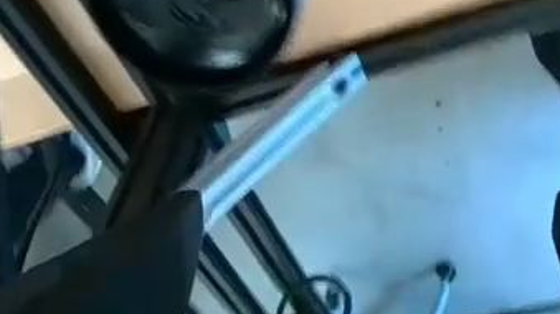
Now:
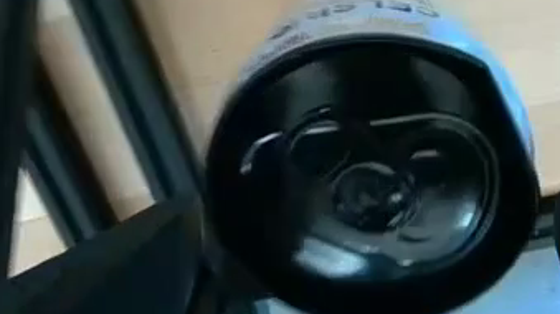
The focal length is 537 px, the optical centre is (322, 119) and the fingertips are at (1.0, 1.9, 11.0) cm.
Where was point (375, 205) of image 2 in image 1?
[202, 12]
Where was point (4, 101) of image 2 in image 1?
out of view
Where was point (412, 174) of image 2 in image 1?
out of view
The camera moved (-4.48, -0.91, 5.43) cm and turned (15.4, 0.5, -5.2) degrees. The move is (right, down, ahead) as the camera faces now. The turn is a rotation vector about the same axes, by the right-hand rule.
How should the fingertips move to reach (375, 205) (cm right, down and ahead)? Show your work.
Same point in image 1: (202, 12)
Lens distortion: small
With the camera's turn undone = (202, 12) rotated by (-15.4, -0.5, 5.2) degrees = (203, 147)
Disparity in x = 203 - 375 = -172 px
Pixels from centre = 203 - 322 = -119 px
Depth = (focal length * move right - pixels from centre * move ahead) / disparity = (537 * (-4.48) - (-119) * 5.43) / (-172) = (-2405.76 - (-646.17)) / (-172) = -1759.59 / (-172) = 10.2 cm
Right of the camera = (x - centre x) * depth / focal length = (375 - 322) * 10.2 / 537 = 1.0 cm
Down from the camera = (y - centre y) * depth / focal length = (205 - 119) * 10.2 / 537 = 1.6 cm
From the fingertips = (right, down, depth) - fingertips = (1.0, 1.6, 10.2) - (1.0, 1.9, 11.0) = (0.0, -0.3, -0.8) cm
Between the fingers? yes
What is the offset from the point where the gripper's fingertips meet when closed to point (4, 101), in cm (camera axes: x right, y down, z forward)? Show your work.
Same point in image 1: out of view, so can't triangulate
Estimated depth ~ 15.1 cm
Right of the camera = (x - centre x) * depth / focal length = (4 - 322) * 15.1 / 537 = -8.9 cm
Down from the camera = (y - centre y) * depth / focal length = (101 - 119) * 15.1 / 537 = -0.5 cm
From the fingertips = (right, down, depth) - fingertips = (-8.9, -0.5, 15.1) - (1.0, 1.9, 11.0) = (-9.9, -2.4, 4.1) cm
Between the fingers? no
